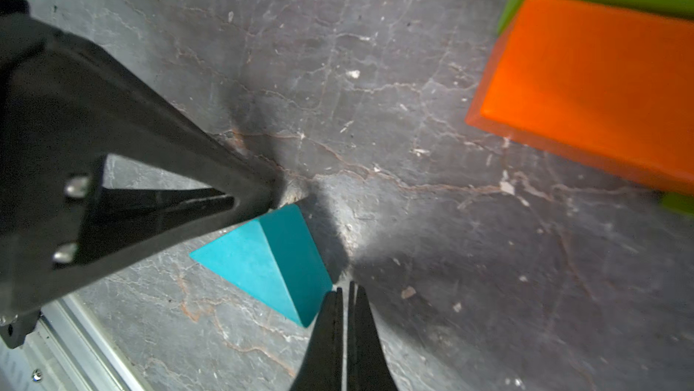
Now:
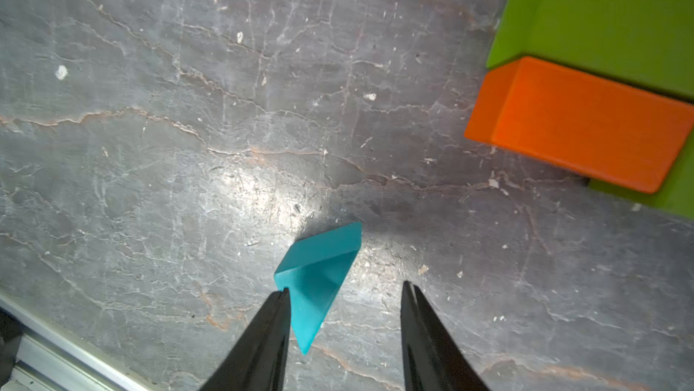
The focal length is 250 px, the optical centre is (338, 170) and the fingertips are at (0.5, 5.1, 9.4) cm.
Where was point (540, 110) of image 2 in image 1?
[556, 68]
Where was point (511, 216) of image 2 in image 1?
[534, 236]
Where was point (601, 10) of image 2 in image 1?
out of view
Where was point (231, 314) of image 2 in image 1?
[202, 305]
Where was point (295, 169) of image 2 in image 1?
[272, 153]
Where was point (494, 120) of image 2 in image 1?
[488, 85]
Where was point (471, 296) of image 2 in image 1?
[473, 342]
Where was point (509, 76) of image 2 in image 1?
[511, 25]
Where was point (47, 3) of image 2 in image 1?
out of view
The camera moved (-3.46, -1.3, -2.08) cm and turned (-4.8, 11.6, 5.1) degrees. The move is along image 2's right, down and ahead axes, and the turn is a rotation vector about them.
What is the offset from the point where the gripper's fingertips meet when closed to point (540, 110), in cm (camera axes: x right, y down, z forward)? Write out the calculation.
Match in image 1: (556, 68)
Lens distortion: small
With the camera's turn undone = (556, 68) rotated by (4.8, -11.6, -5.1) degrees = (476, 43)
Disparity in y = 43 - 110 = -67 px
Pixels from centre = 43 - 170 = -127 px
Depth = (focal length × move down - pixels from centre × move ahead) / disparity = (250 × (-1.3) - (-127) × (-2.08)) / (-67) = (-325 - 264.16) / (-67) = -589.16 / (-67) = 8.8 cm
Right of the camera = (x - centre x) × depth / focal length = (540 - 338) × 8.8 / 250 = 7.1 cm
Down from the camera = (y - centre y) × depth / focal length = (110 - 170) × 8.8 / 250 = -2.1 cm
From the fingertips = (right, down, depth) - fingertips = (7.1, -2.1, 8.8) - (0.5, 5.1, 9.4) = (6.6, -7.2, -0.6) cm
Between the fingers? no
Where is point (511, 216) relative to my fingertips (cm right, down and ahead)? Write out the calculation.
Match in image 1: (534, 236)
Lens distortion: small
With the camera's turn undone = (534, 236) rotated by (4.8, -11.6, -5.1) degrees = (464, 194)
Disparity in x = 464 - 511 = -47 px
Pixels from centre = 464 - 338 = 126 px
Depth = (focal length × move right - pixels from centre × move ahead) / disparity = (250 × (-3.46) - 126 × (-2.08)) / (-47) = (-865 - (-262.08)) / (-47) = -602.92 / (-47) = 12.8 cm
Right of the camera ≈ 8.9 cm
Down from the camera ≈ 2.2 cm
From the fingertips = (right, down, depth) - fingertips = (8.9, 2.2, 12.8) - (0.5, 5.1, 9.4) = (8.4, -2.9, 3.4) cm
Between the fingers? no
